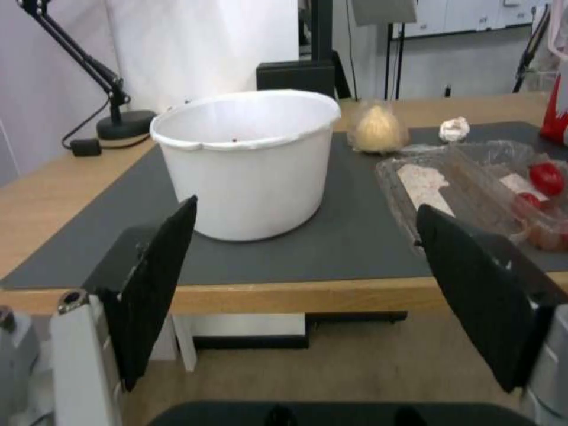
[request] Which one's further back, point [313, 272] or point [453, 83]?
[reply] Point [453, 83]
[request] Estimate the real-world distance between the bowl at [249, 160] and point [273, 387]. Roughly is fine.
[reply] 97 centimetres
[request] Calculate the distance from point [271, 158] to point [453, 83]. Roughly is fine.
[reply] 377 centimetres
